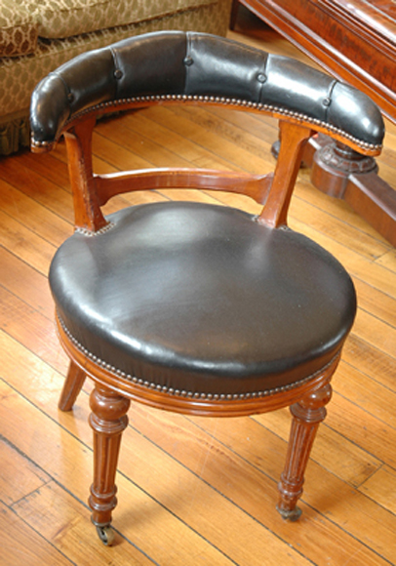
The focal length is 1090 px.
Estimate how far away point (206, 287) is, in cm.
176.5
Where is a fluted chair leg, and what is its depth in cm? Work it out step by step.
Pixel: (106, 455)
Endpoints: (102, 539), (108, 390)
Span in pixels = sqrt((108 - 102)^2 + (539 - 390)^2) = 149 px
Real span ≈ 25.0 cm
Distance = focal length * real span / span in pixels = 1090 * 25.0 / 149 = 182.9 cm
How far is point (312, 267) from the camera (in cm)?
186.1
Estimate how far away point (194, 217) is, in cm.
194.2
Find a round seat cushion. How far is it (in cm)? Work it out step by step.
Pixel: (202, 299)
Endpoints: (50, 281), (351, 319)
Span in pixels = sqrt((351 - 50)^2 + (319 - 281)^2) = 303 px
Real span ≈ 49.1 cm
Distance = focal length * real span / span in pixels = 1090 * 49.1 / 303 = 176.6 cm
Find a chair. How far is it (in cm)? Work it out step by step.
Pixel: (198, 258)
Endpoints: (190, 35), (284, 515)
Span in pixels = sqrt((284 - 190)^2 + (515 - 35)^2) = 489 px
Real span ≈ 81.4 cm
Distance = focal length * real span / span in pixels = 1090 * 81.4 / 489 = 181.4 cm
